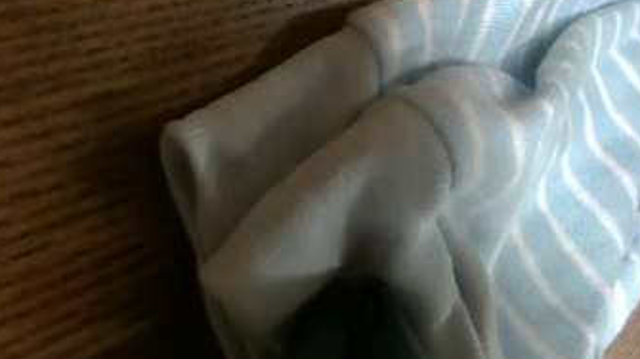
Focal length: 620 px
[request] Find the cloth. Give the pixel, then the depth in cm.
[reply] x=549, y=165, 12.4 centimetres
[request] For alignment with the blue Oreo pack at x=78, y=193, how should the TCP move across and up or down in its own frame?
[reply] This image doesn't seem to have a blue Oreo pack in it.
